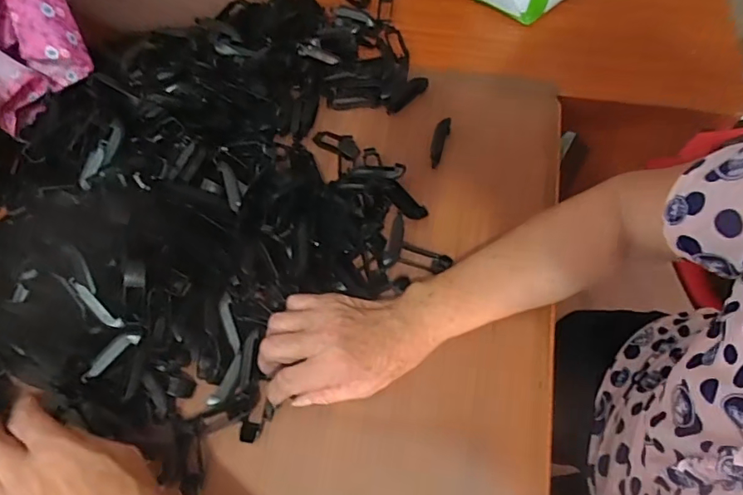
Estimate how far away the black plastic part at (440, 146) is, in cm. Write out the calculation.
Edges: (448, 117), (431, 167)
Real size ≈ 5.3 cm
Size in pixels = √((448 - 431)² + (167 - 117)²) = 53 px
Focal length ≈ 490 px
Depth = focal length · real size / size in pixels = 490 · 5.3 / 53 = 49.0 cm
